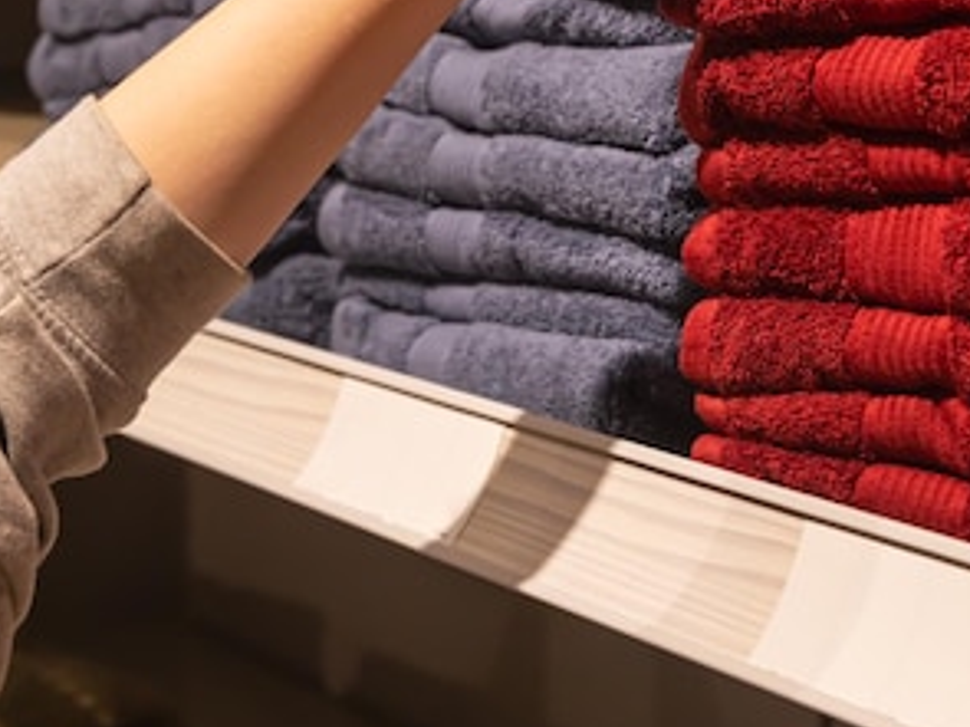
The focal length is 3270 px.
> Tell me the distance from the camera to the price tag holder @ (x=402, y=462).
1.42 m
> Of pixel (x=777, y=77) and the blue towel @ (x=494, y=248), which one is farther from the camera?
the blue towel @ (x=494, y=248)
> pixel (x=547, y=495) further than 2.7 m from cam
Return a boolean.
false
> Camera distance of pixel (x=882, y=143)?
1.28 m
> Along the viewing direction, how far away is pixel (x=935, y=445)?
1.25 m
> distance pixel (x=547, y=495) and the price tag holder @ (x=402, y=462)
0.10 m
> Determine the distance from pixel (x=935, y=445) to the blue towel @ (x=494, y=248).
0.32 m
